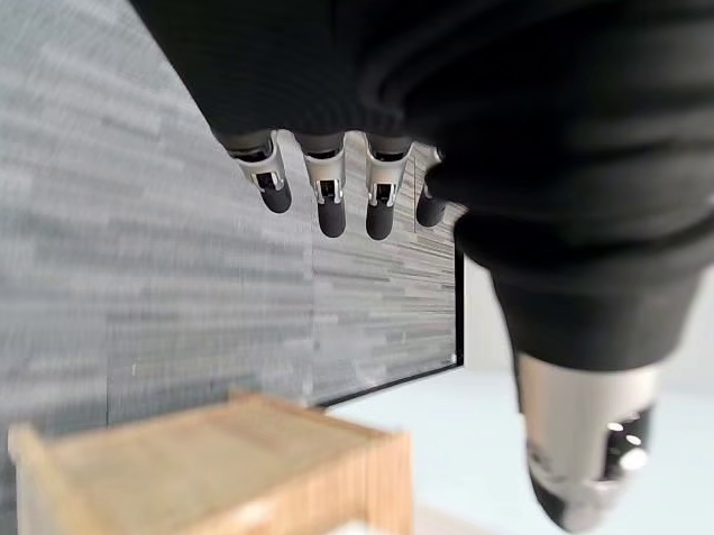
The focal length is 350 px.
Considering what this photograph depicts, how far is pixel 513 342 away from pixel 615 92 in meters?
0.040

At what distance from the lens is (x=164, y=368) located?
1.976 ft

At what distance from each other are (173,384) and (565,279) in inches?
27.30

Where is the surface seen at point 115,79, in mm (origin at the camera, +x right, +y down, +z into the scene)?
(-379, -295, 576)

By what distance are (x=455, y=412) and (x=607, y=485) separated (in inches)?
33.51

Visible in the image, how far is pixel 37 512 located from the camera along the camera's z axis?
321 millimetres

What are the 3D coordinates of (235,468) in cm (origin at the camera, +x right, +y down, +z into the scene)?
(-12.5, 20.6, 35.0)

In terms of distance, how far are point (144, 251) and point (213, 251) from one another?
0.120 metres

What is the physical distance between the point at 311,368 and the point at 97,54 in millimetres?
707

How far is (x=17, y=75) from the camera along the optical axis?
0.485 metres

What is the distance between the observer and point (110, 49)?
1.882 feet

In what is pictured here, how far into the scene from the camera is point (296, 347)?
82.5 cm

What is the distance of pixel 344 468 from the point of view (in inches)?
14.27

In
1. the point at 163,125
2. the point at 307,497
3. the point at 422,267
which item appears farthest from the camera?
the point at 422,267

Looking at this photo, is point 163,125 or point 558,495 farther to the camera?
point 163,125

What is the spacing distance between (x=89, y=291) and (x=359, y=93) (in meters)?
0.616

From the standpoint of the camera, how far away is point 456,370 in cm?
133.4

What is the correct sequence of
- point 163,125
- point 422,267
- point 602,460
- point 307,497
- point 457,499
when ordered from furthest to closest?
point 422,267 → point 163,125 → point 457,499 → point 307,497 → point 602,460

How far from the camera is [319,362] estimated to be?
876mm

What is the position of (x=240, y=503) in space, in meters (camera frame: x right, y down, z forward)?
(-0.098, 0.199, 0.286)

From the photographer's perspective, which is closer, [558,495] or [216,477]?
[558,495]

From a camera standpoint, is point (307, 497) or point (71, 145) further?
point (71, 145)

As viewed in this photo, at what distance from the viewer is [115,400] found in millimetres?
543
